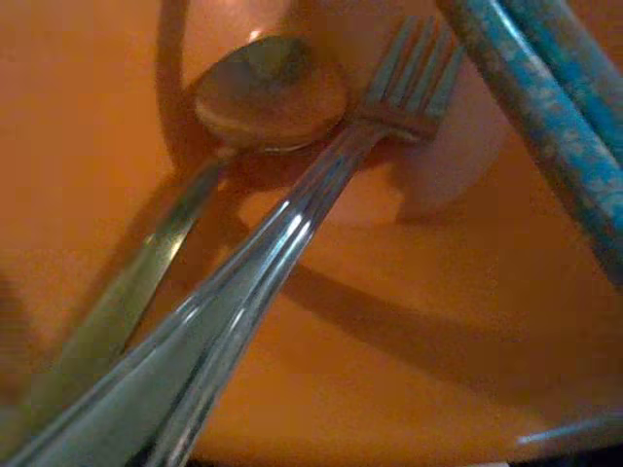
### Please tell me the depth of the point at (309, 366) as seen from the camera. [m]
0.077

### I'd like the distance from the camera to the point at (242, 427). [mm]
65

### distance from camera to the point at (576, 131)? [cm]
6.1

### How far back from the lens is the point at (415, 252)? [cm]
11.0

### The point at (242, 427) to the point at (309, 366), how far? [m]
0.017

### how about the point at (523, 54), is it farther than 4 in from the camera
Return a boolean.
False

